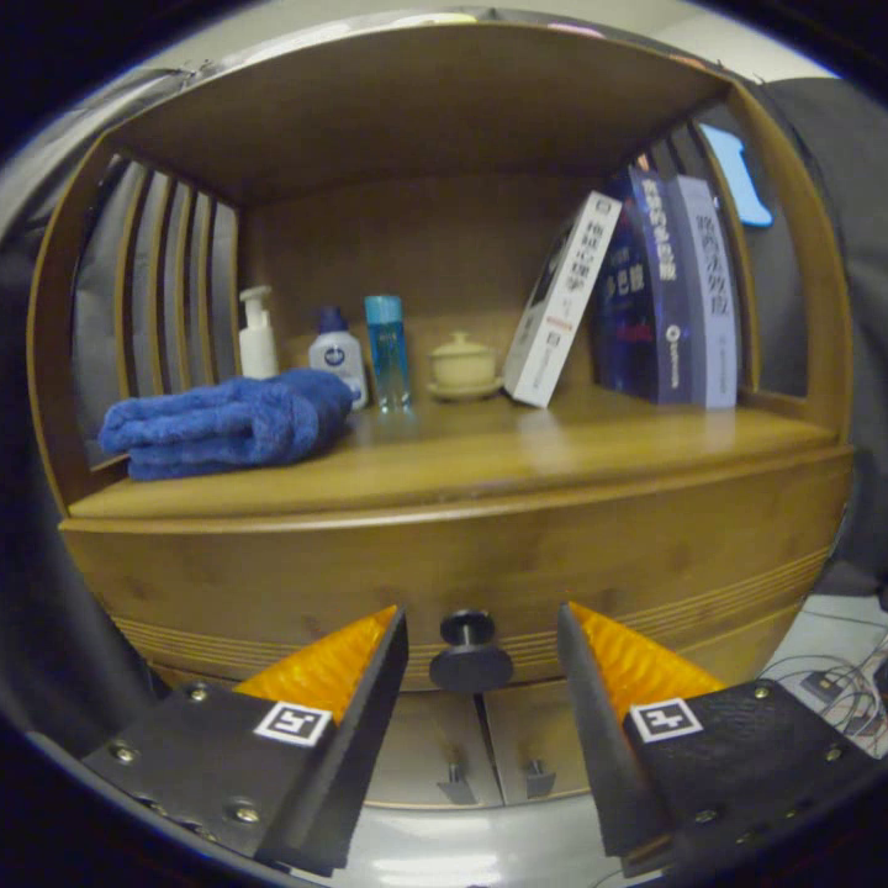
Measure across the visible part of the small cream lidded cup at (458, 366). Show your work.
Real span ≈ 7.0 cm
Opposite edges: (431, 366), (497, 366)
Apparent span = 497 - 431 = 66 px
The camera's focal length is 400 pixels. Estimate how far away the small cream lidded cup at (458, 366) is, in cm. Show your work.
Depth = focal length · real span / apparent span = 400 · 7.0 / 66 = 42.4 cm
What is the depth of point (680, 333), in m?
0.311
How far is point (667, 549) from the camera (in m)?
0.198
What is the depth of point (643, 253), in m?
0.299
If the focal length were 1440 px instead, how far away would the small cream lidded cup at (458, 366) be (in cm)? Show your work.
Depth = focal length · real span / apparent span = 1440 · 7.0 / 66 = 152.7 cm
